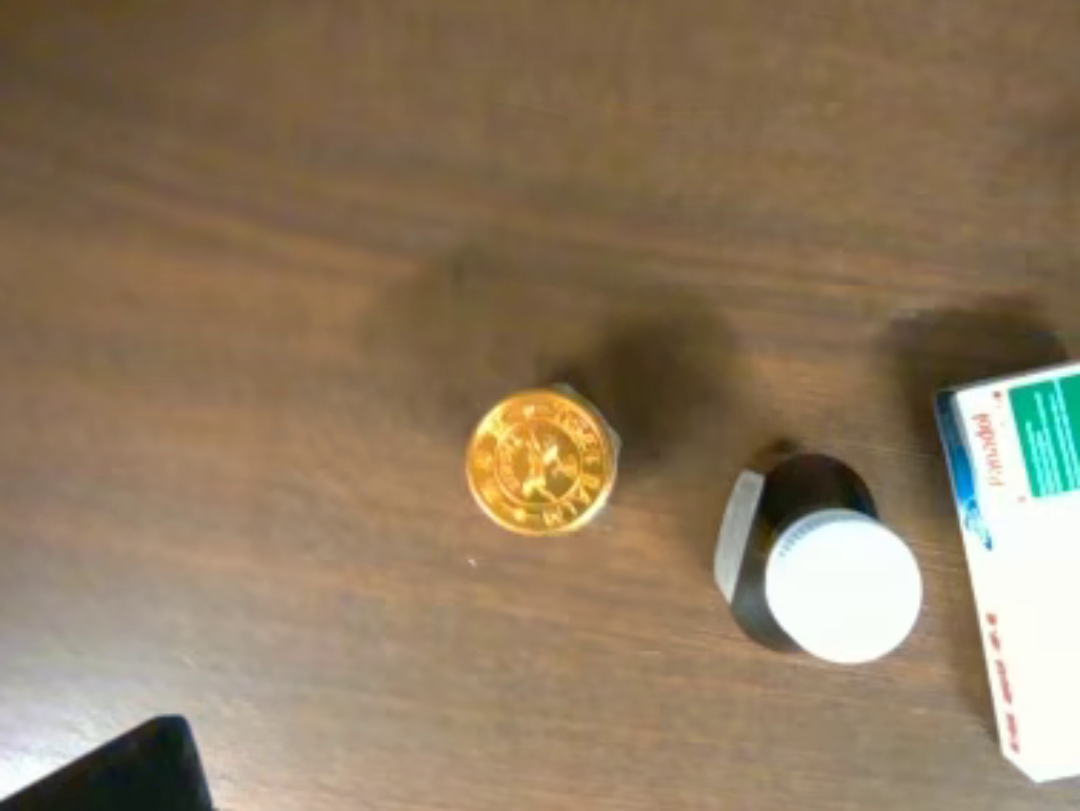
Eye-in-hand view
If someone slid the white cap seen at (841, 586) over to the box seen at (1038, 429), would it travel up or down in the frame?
Up.
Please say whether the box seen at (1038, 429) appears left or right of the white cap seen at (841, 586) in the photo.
Right.
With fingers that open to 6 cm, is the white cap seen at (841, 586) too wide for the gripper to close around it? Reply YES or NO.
NO.
